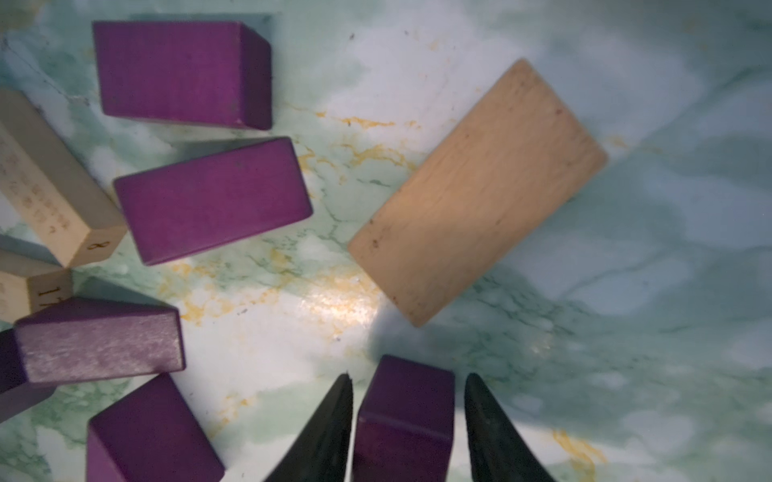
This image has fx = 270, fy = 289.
If the robot clears objects from right to left in the image, which does it pick first, the tan block at pixel [518, 156] or the purple bar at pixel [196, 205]?
Answer:
the tan block
If the camera image were flipped horizontally, on which side of the purple brick at pixel [181, 72] would the tan block at pixel [518, 156] appear, left or right?
Answer:
left
Which vertical edge of the picture, right or left, is nearest to the purple bar?
Answer:
left
Taking the top-left corner as the origin, which would have the maximum y pixel coordinate, the purple brick at pixel [181, 72] or the purple bar?
Answer:
the purple bar
